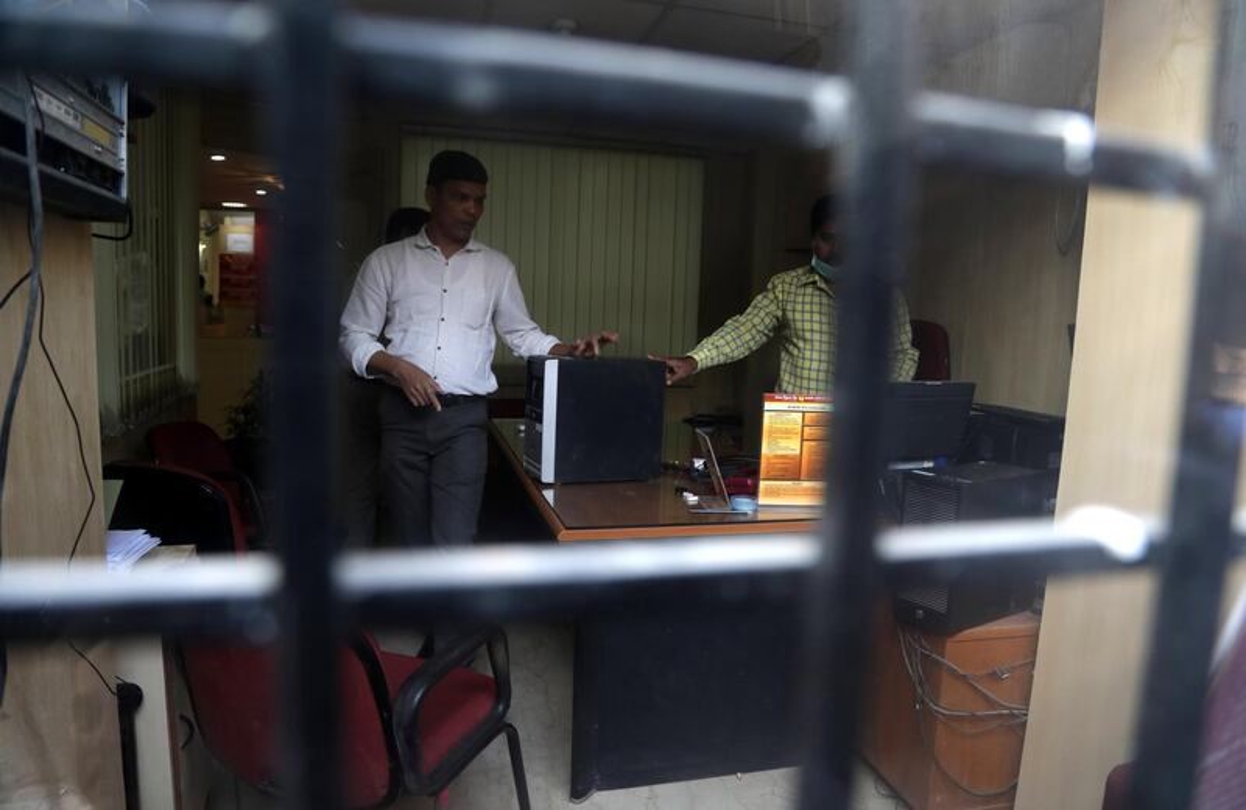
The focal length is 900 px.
What's the range from the camera to the man in white shirt at 441,354?
a: 1.22 m
b: 2.65 m
Answer: b
Which of the black computer tower at 971,505 or the cable at 75,426 is the shorter distance from the camera?
a: the black computer tower
b: the cable
Answer: b
Depth of the computer monitor from the viewer?
a: 4.45 m
b: 2.22 m
Answer: b
